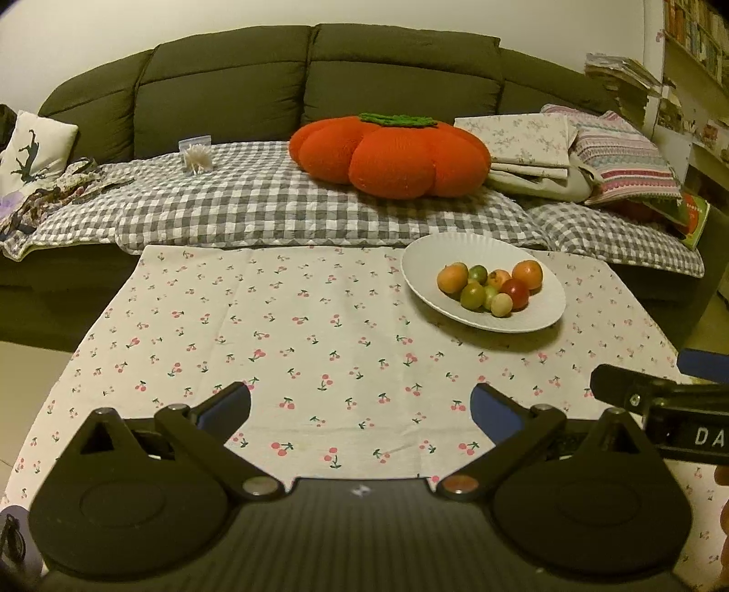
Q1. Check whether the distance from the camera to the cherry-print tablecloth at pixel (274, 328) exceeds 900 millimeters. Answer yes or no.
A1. no

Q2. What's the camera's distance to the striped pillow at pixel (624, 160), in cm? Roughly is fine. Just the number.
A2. 55

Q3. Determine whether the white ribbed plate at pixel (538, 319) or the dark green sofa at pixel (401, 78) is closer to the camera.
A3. white ribbed plate

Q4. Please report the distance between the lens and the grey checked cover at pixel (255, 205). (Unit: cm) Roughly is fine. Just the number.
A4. 48

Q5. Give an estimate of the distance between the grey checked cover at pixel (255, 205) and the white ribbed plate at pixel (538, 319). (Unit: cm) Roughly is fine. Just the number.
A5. 41

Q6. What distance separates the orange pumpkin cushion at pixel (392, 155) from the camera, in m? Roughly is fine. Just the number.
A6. 0.45

